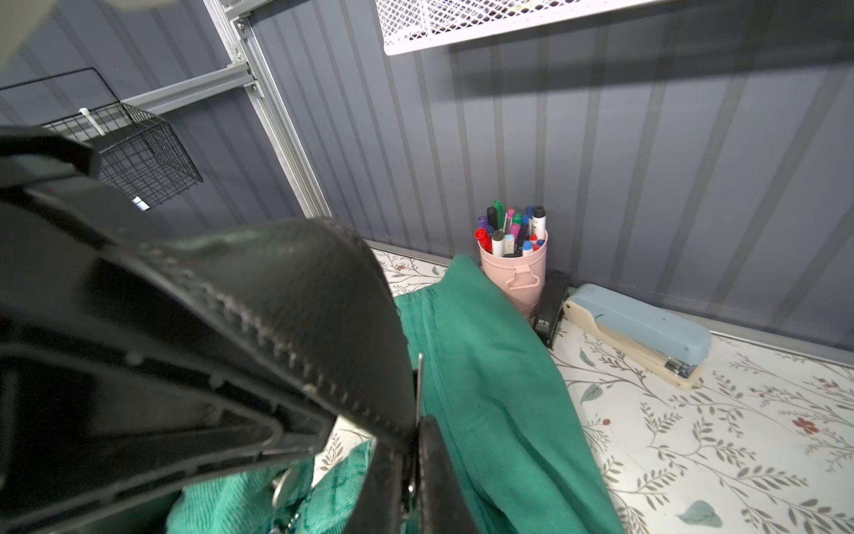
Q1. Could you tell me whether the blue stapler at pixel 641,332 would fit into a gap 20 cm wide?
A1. Yes.

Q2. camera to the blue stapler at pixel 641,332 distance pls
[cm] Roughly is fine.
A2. The blue stapler at pixel 641,332 sits about 35 cm away.

